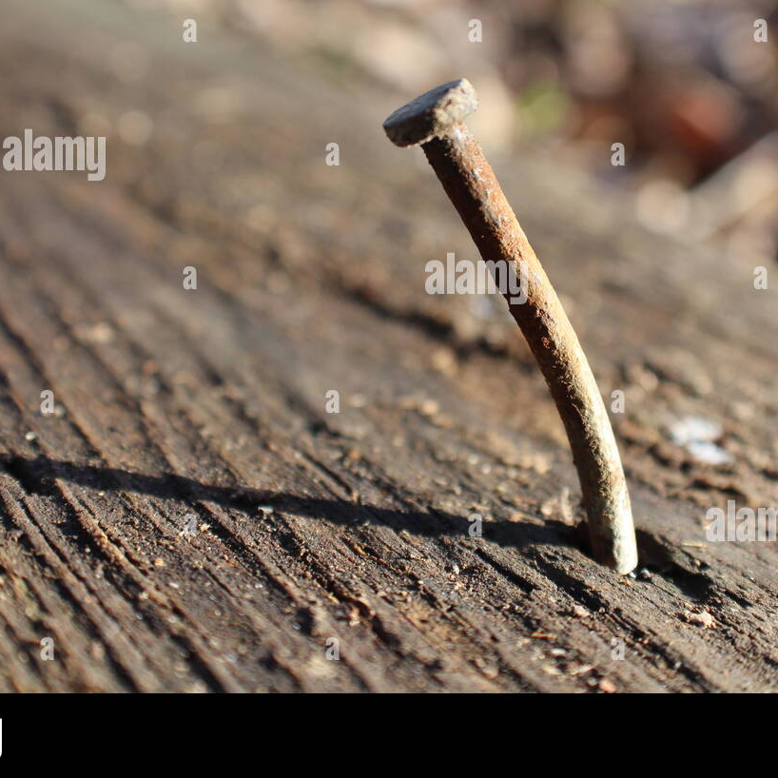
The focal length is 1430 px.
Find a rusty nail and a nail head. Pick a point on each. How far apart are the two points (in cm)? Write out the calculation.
Rusty nail: pixel (531, 310), depth ≈ 14.0 cm
Nail head: pixel (431, 114), depth ≈ 12.9 cm
Difference across the image ≈ 2.0 cm
Depth difference = 14.0 − 12.9 = 1.1 cm
Total distance = √(difference across the image² + depth difference²) = √(2.0² + 1.1²) = 2.3 cm
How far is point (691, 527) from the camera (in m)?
0.156
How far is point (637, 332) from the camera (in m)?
0.196
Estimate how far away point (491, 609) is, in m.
0.139
